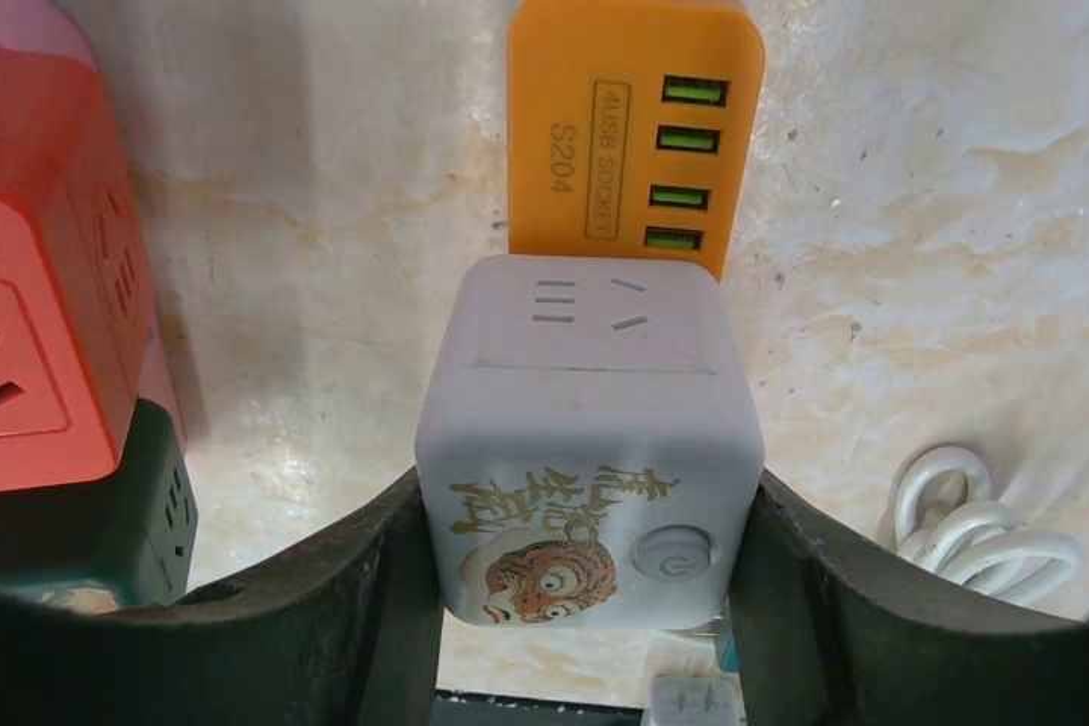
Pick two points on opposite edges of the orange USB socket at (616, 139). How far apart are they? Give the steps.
Real size ≈ 4.8 cm
Edges: (508, 139), (749, 139)
Size in pixels = 749 - 508 = 241 px
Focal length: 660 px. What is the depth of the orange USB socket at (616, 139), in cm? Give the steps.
Distance = focal length * real size / size in pixels = 660 * 4.8 / 241 = 13.1 cm
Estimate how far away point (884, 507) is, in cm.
24.3
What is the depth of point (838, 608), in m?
0.070
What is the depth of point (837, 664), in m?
0.068
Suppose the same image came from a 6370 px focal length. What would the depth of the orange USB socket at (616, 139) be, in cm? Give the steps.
Distance = focal length * real size / size in pixels = 6370 * 4.8 / 241 = 126.9 cm
